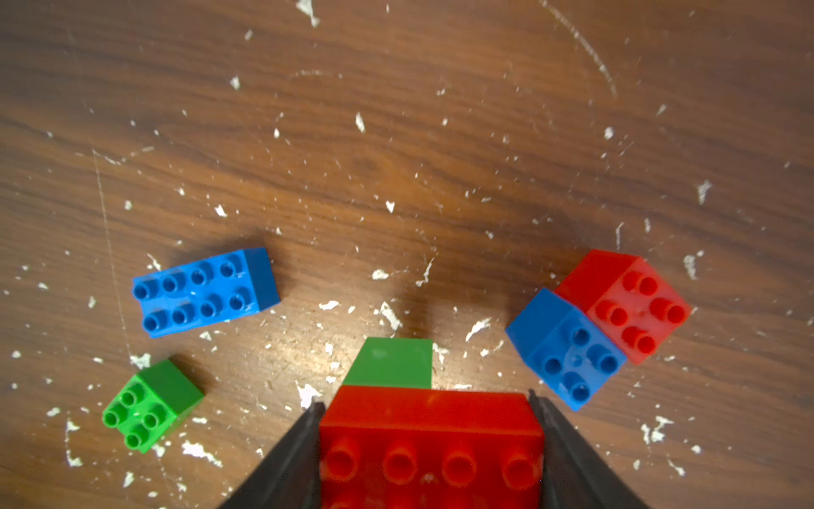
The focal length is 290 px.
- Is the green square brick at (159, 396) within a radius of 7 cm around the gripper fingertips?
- nope
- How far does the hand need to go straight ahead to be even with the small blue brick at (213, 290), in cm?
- About 6.1 cm, forward only.
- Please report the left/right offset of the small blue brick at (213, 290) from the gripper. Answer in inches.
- Estimate: 4.3 in to the left.
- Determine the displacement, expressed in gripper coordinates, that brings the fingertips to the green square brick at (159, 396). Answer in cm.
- Move the gripper 14.4 cm to the left, 4.5 cm down and 4.4 cm forward.
